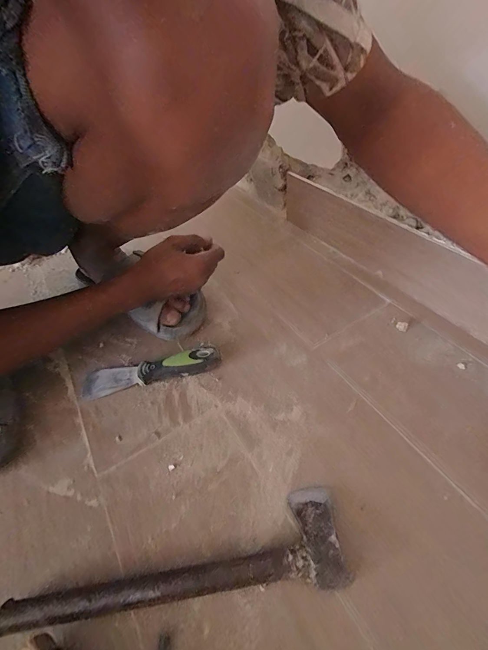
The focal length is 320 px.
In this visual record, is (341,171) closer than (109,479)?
No

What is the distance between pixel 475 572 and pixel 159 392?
0.349 metres

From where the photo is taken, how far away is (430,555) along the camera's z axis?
265mm

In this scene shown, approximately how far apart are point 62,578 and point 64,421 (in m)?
0.162

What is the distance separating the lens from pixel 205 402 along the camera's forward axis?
1.279ft

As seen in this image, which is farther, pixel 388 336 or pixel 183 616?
pixel 388 336

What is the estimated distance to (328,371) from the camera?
1.308 ft

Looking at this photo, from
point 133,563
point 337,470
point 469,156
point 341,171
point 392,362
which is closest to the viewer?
point 469,156

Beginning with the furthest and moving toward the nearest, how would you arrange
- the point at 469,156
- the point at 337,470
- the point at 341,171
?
the point at 341,171, the point at 337,470, the point at 469,156

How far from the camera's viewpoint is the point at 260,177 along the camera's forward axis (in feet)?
2.279

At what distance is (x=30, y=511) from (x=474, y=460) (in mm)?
447

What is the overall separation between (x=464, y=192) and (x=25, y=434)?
1.671 feet

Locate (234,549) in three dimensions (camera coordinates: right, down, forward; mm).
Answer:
(-8, 195, 277)

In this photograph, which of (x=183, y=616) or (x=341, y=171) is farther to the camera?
(x=341, y=171)

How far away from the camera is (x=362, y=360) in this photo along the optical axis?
1.328 ft

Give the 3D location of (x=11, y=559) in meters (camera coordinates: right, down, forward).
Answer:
(-0.214, 0.216, 0.294)

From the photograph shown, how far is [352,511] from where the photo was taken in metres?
0.295

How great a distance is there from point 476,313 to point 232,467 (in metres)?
0.351

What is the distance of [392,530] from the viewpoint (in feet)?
0.919

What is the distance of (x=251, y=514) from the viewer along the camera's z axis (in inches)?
11.82

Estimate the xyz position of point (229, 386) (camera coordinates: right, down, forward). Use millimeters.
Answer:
(-18, 77, 400)

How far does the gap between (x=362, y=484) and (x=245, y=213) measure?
1.879ft

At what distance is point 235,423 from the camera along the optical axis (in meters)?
0.366
